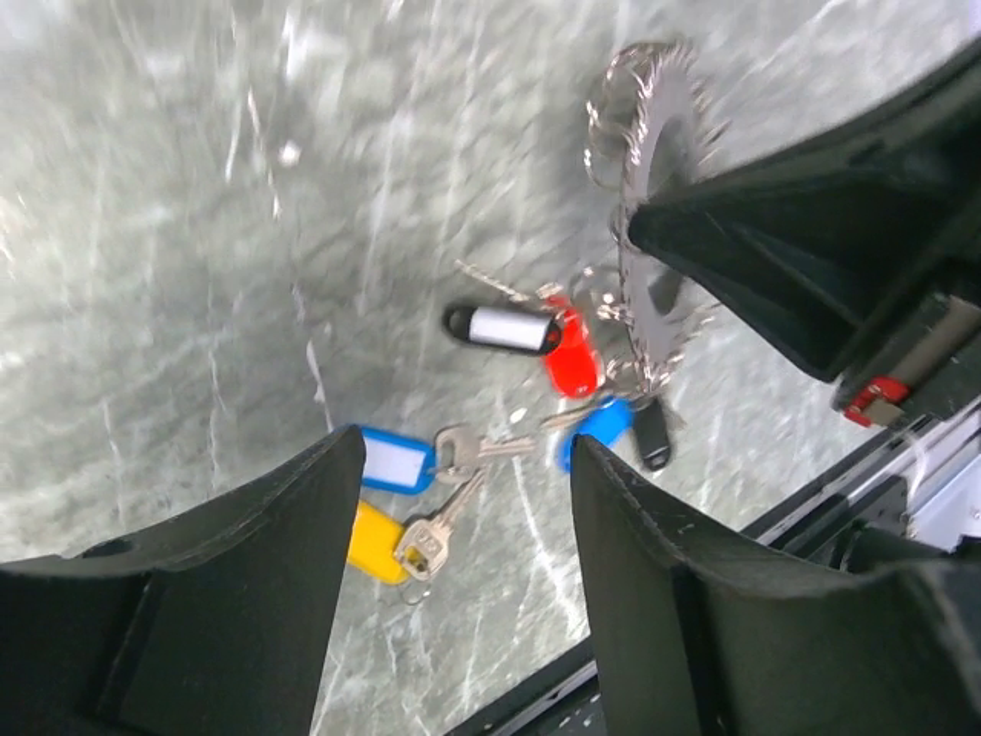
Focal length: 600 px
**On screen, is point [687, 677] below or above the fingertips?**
below

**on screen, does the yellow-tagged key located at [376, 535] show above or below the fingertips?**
below

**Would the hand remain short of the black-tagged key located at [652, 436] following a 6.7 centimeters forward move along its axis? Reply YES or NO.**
YES

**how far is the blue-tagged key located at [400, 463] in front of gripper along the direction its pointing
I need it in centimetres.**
4.2

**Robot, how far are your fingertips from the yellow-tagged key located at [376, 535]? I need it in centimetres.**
10.6

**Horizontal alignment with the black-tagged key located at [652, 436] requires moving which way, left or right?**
right

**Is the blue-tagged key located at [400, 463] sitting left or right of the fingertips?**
left

